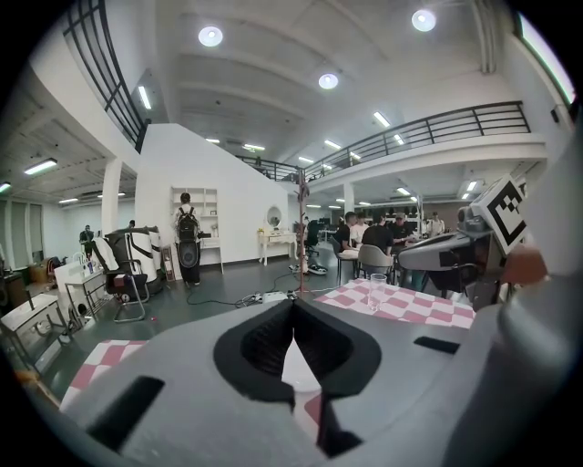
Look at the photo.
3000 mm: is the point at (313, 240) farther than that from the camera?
Yep.
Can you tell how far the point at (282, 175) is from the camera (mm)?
6269 mm.
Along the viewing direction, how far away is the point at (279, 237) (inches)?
137.9 in.
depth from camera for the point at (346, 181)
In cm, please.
424.9 cm.
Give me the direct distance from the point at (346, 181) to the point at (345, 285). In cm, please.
438.8 cm.
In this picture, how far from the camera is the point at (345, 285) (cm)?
65.4 cm.
